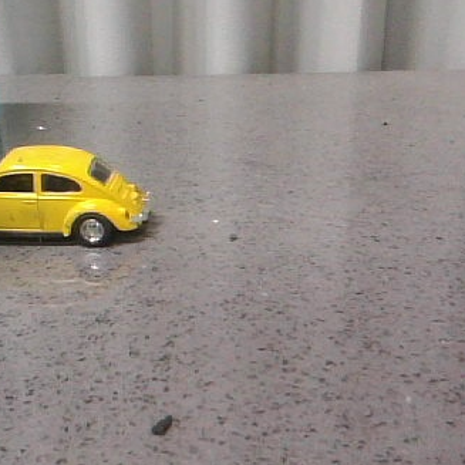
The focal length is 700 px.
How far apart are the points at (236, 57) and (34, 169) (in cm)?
44.2
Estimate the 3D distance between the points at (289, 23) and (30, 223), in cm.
53.4
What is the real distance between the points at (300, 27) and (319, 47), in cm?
3.8
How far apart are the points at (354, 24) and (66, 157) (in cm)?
47.1
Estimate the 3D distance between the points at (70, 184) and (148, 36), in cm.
47.3
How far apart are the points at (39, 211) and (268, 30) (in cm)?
54.0
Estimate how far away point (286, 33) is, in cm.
78.3
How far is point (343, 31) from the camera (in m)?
0.708
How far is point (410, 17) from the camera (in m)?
0.767
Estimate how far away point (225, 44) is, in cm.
71.1
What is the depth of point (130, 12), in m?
0.718
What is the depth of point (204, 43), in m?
0.733
